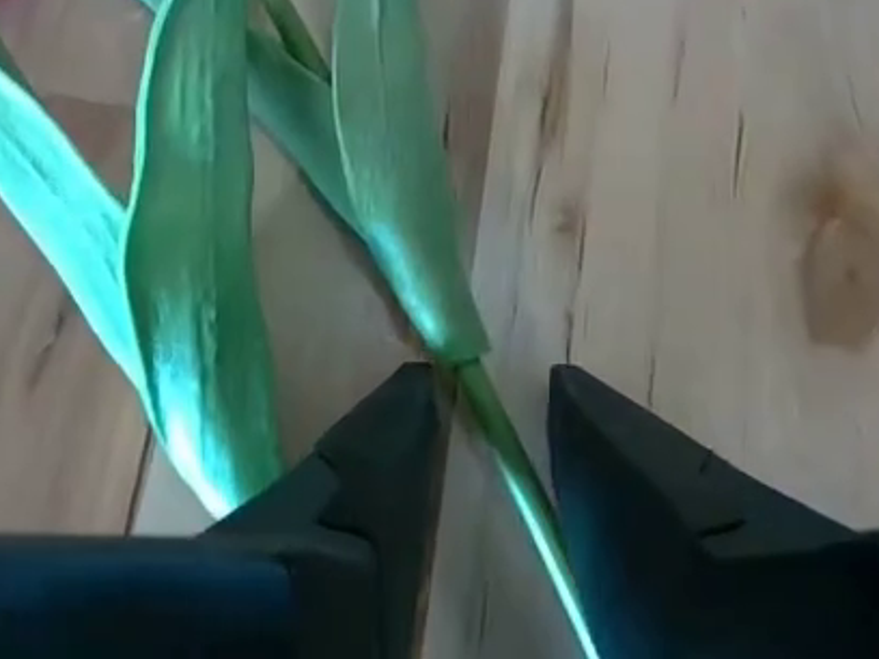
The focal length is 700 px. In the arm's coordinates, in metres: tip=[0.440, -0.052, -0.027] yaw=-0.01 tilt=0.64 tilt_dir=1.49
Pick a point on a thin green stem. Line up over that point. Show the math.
Thin green stem: pixel (509, 451)
Going straight down, the gripper lands at: (498, 401)
Gap right in the image ≈ -0.002 m
Gap up in the image ≈ -0.009 m
Image right, in the arm's axes = (cos(yaw), sin(yaw)) = (cos(-0.01), sin(-0.01)) = (1.000, -0.010)
Image up, in the arm's axes = (-sin(yaw), cos(yaw)) = (0.010, 1.000)
Move = gap right × image right + gap up × image up = -0.002 × (1.000, -0.010) + (-0.009) × (0.010, 1.000) = (-0.002, -0.009) m
Goal = tip + move = (0.440, -0.052) + (-0.002, -0.009) = (0.438, -0.061) m
Length of the move = √((-0.002)² + (-0.009)²) = 0.009 m
Already lined up (within 0.02 m)? 0.009 < 0.02, so yes
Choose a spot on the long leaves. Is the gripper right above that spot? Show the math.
Long leaves: pixel (194, 253)
Going straight down, the gripper lands at: (498, 401)
Gap right in the image ≈ -0.042 m
Gap up in the image ≈ 0.016 m
Image right, in the arm's axes = (cos(yaw), sin(yaw)) = (cos(-0.01), sin(-0.01)) = (1.000, -0.010)
Image up, in the arm's axes = (-sin(yaw), cos(yaw)) = (0.010, 1.000)
Move = gap right × image right + gap up × image up = -0.042 × (1.000, -0.010) + 0.016 × (0.010, 1.000) = (-0.042, 0.016) m
Goal = tip + move = (0.440, -0.052) + (-0.042, 0.016) = (0.398, -0.036) m
Length of the move = √((-0.042)² + 0.016²) = 0.045 m
Lined up (within 0.02 m)? 0.045 ≥ 0.02, so no
